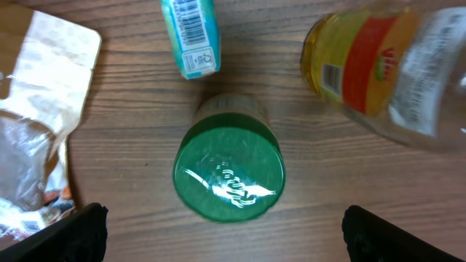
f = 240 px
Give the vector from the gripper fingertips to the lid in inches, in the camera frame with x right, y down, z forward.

(0.0, -0.5, 1.4)

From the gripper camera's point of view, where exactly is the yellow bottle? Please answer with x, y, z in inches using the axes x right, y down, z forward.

(2.3, -1.0, 3.6)

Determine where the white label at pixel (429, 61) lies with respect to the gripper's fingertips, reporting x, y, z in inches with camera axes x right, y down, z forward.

(2.3, -2.2, -1.0)

